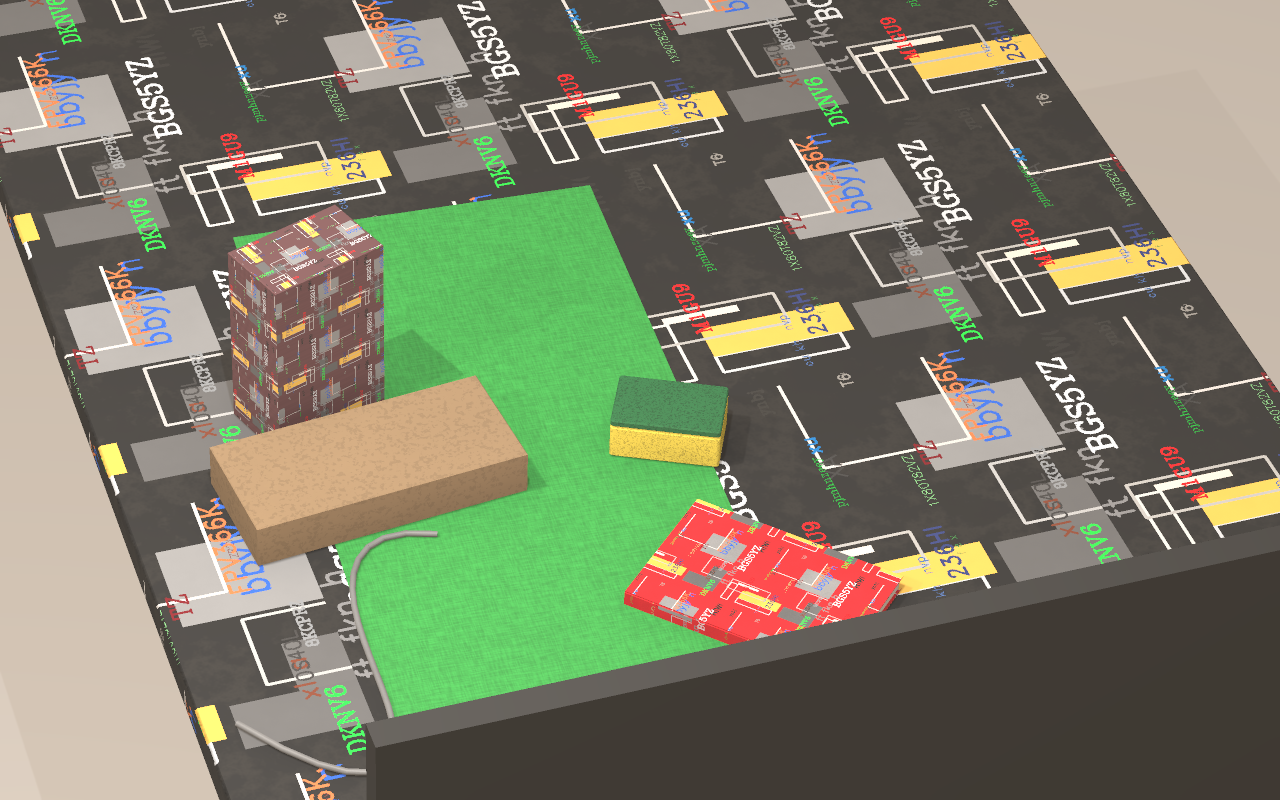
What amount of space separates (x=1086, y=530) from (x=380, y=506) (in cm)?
53.6

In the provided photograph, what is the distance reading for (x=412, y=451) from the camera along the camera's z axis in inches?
125.43

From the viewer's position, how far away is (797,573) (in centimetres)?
313.5

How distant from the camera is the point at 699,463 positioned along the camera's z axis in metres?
3.238

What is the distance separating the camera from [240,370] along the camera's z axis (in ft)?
10.588

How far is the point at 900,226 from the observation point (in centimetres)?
347.6

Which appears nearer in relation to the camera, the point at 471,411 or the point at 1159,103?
the point at 471,411

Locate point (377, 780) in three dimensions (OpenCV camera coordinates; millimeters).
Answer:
(-148, 215, 2376)

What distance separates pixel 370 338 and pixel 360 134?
367 millimetres

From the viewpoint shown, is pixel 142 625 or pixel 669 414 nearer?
pixel 669 414

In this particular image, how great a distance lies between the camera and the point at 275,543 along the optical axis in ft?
10.274

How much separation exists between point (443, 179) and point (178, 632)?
576 mm

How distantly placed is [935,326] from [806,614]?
1.216 feet

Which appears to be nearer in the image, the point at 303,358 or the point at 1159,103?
the point at 303,358

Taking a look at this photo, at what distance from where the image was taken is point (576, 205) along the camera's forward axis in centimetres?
348.2

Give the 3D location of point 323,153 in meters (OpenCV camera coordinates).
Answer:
(-0.265, -0.206, 3.525)

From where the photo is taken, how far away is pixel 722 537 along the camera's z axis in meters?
3.162

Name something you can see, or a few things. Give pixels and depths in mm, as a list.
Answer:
- sponge (668, 421): 3223 mm
- box (367, 469): 3169 mm
